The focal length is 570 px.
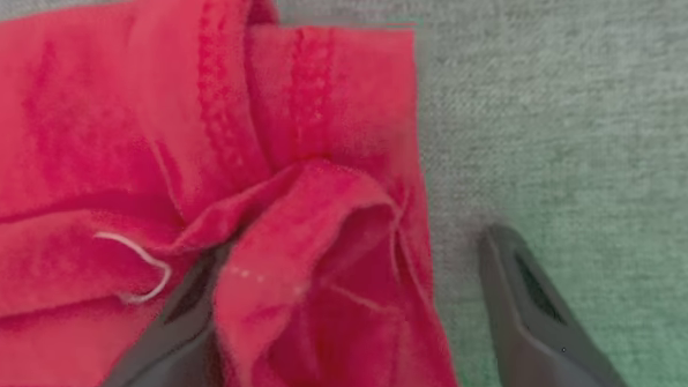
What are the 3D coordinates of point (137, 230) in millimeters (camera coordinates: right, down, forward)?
(-35, 6, 98)

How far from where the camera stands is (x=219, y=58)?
0.086m

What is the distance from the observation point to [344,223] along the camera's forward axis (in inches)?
3.56

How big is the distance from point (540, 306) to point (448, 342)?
2.0 cm

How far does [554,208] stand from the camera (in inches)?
3.59

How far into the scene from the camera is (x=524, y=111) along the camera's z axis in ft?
0.300

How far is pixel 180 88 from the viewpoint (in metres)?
0.088

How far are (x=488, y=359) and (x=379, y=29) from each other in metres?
0.056

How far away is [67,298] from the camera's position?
102mm

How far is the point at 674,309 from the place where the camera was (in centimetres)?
8.9

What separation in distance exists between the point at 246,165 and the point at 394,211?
0.024 metres

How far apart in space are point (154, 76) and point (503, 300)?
6.3cm

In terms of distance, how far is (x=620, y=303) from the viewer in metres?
0.090

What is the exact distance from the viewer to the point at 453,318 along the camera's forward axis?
0.315 feet

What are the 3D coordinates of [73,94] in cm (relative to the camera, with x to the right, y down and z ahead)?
(-4.8, -1.7, 9.9)

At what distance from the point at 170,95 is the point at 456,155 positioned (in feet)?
0.155

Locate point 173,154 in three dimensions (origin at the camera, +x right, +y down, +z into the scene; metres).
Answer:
(-0.027, -0.006, 0.092)

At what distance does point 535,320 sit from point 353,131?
38 mm
